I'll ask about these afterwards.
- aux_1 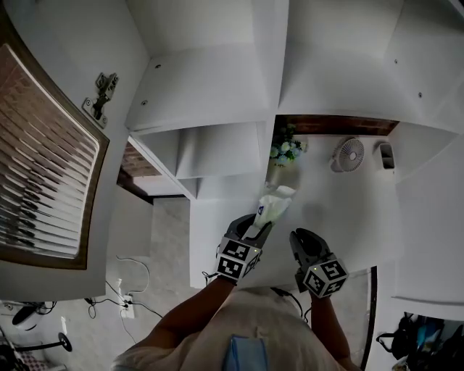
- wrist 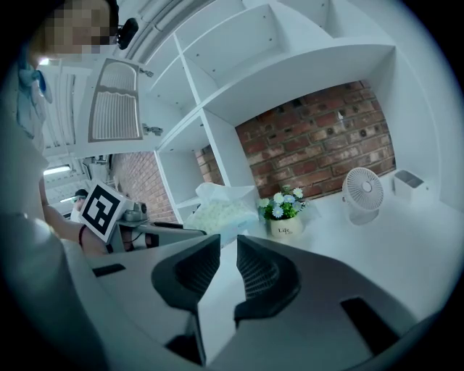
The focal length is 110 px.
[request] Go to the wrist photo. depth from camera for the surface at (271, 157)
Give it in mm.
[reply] 503 mm.
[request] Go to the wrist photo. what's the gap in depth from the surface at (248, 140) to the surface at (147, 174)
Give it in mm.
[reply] 542 mm.
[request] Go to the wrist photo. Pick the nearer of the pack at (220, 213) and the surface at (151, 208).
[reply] The pack at (220, 213).
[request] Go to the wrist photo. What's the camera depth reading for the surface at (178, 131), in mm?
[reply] 329 mm.
